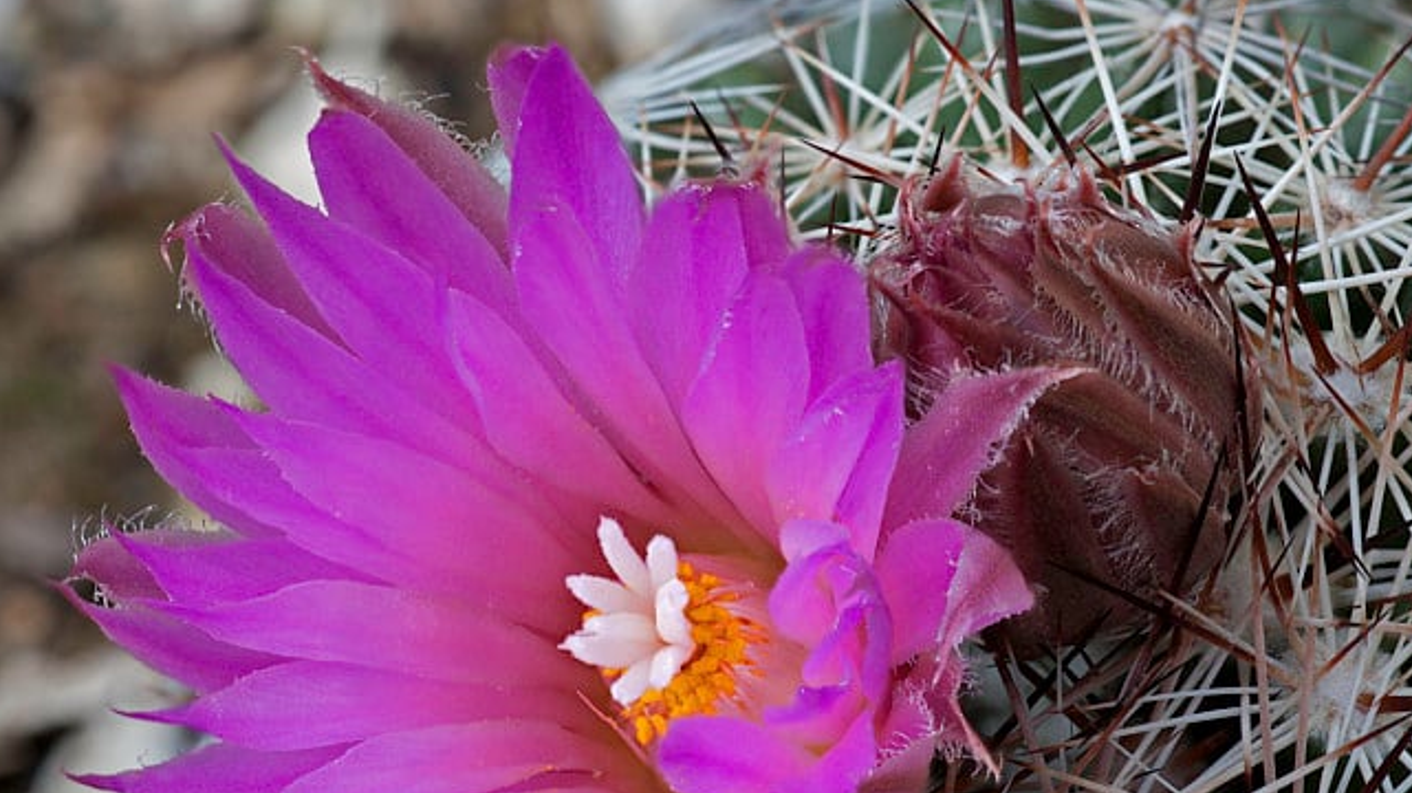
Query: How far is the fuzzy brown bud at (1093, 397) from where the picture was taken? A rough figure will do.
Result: 0.14 metres
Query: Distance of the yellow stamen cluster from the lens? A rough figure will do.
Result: 0.16 metres
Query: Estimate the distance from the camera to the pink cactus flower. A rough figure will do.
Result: 0.16 metres
